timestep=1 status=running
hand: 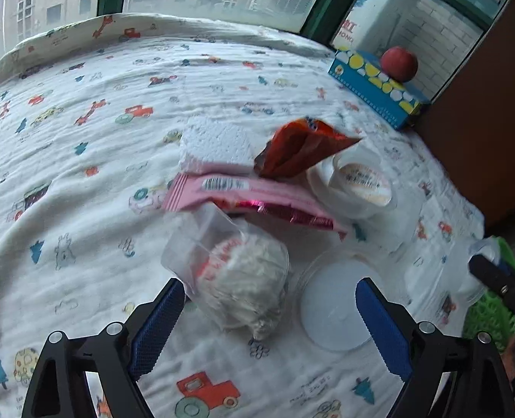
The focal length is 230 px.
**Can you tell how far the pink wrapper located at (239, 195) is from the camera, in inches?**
~6.0in

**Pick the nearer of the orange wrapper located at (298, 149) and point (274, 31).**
the orange wrapper located at (298, 149)

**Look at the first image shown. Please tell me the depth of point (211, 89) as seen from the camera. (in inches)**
~11.5in

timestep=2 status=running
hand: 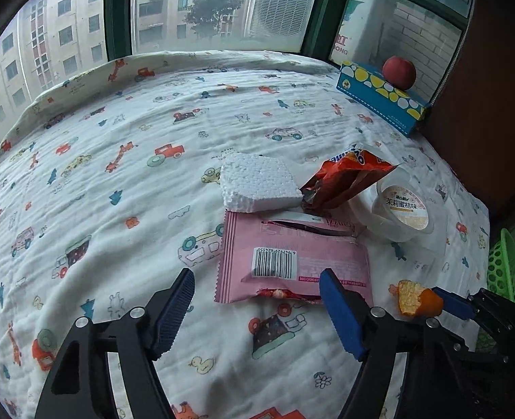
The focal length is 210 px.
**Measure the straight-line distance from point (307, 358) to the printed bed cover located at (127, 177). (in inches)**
~9.3in

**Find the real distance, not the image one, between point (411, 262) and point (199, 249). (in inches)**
~8.6in

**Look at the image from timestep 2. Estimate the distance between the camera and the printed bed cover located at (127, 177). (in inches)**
~7.5in

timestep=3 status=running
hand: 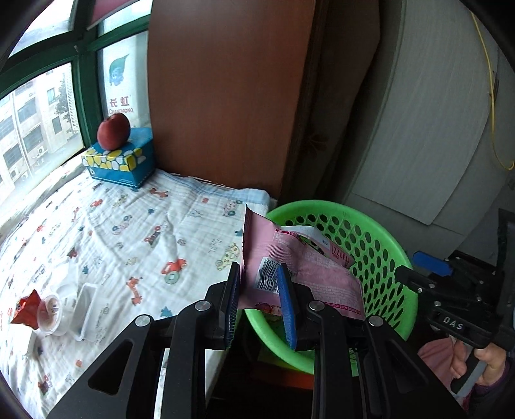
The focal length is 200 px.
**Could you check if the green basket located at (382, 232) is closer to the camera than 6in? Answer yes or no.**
no

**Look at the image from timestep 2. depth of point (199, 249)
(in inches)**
~6.2in

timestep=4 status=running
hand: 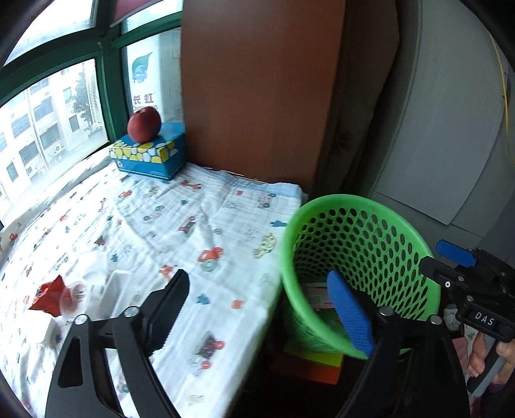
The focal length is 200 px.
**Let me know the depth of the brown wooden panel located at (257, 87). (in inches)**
~11.4in

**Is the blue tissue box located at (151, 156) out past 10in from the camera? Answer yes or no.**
yes

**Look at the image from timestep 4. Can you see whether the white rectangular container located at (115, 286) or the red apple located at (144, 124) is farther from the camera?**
the red apple

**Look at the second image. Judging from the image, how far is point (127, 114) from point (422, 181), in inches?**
~19.9in

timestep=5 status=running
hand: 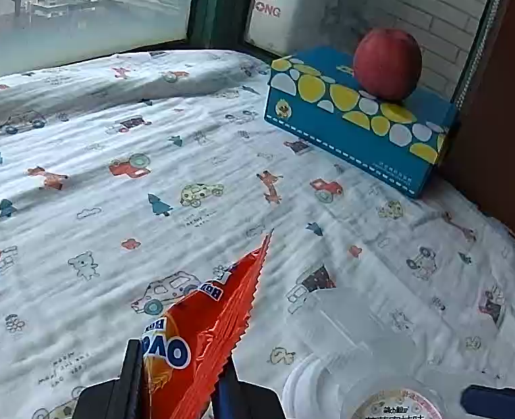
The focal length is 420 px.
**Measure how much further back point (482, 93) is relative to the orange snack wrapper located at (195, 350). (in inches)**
~13.2in

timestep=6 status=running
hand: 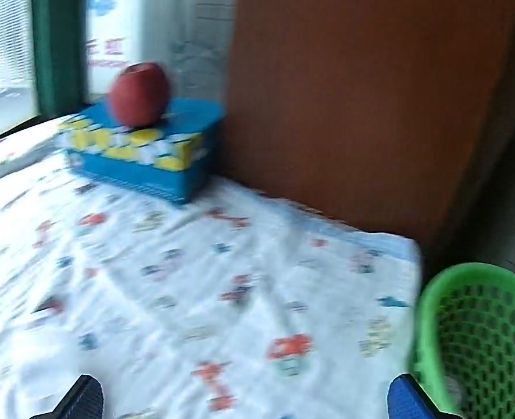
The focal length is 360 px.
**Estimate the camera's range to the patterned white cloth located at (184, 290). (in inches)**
~13.2in

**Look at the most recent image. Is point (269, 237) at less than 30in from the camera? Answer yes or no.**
yes

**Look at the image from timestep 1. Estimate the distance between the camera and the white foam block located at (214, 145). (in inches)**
~7.6in

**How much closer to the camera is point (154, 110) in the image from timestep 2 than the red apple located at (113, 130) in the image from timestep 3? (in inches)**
2.0in

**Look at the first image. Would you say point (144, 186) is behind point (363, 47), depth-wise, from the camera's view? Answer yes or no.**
no

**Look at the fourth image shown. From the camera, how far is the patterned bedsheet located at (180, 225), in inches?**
~13.1in

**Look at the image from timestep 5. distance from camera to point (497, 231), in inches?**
~17.9in

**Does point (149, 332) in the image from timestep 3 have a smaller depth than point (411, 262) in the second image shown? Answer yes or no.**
yes

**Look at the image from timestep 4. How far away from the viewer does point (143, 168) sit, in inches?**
~16.5in

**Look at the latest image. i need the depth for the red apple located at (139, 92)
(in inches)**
~16.2in

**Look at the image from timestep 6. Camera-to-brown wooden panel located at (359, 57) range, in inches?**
~13.7in

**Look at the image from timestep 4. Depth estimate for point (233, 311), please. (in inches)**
~8.9in

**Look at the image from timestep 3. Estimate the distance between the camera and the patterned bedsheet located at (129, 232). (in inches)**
~12.1in

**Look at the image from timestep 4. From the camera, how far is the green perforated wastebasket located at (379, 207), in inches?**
~12.4in

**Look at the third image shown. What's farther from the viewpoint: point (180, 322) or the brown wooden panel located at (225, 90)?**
the brown wooden panel located at (225, 90)

